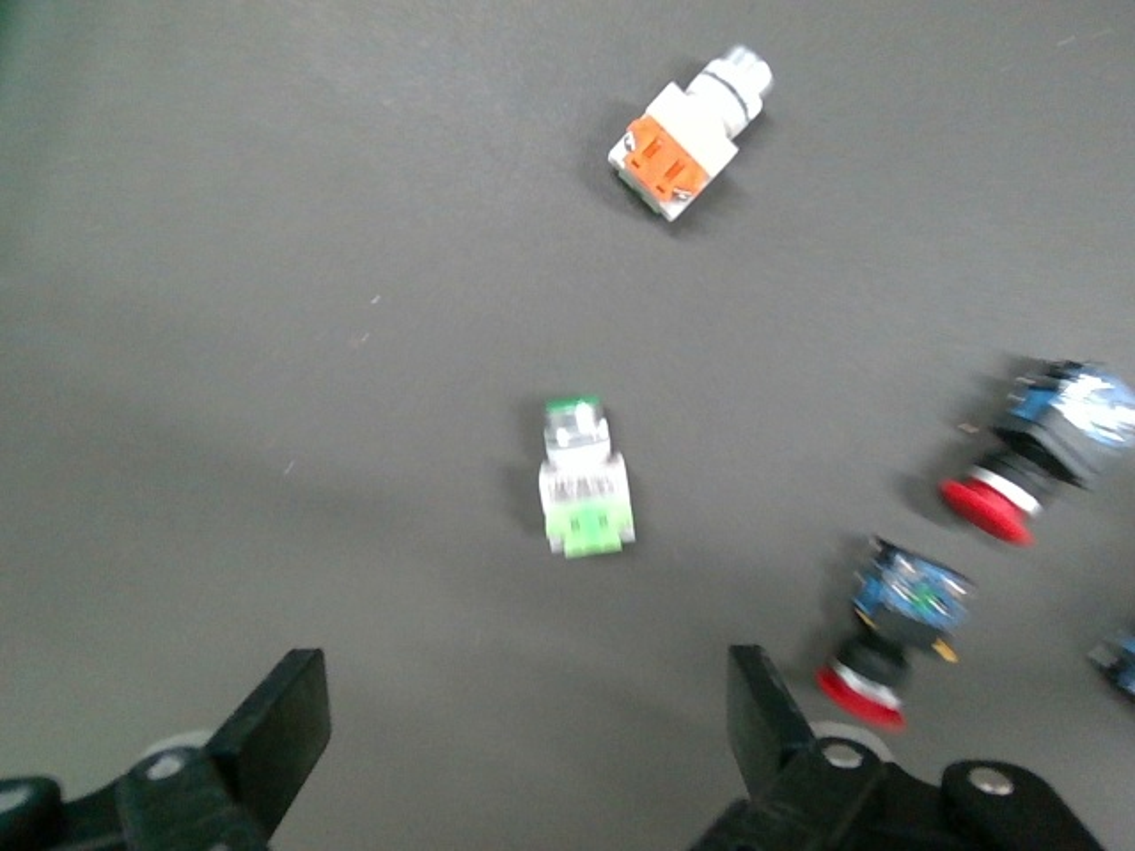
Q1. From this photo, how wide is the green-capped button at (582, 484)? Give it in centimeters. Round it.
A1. 4 centimeters.

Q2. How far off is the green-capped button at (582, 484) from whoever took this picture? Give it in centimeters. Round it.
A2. 28 centimeters.

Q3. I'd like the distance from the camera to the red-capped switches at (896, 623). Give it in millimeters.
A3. 292 millimeters.

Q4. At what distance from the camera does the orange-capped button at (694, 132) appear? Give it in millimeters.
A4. 261 millimeters.

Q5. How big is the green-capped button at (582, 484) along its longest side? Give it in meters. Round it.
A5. 0.06 meters.

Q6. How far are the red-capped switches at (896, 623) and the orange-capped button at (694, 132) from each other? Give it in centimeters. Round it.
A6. 22 centimeters.

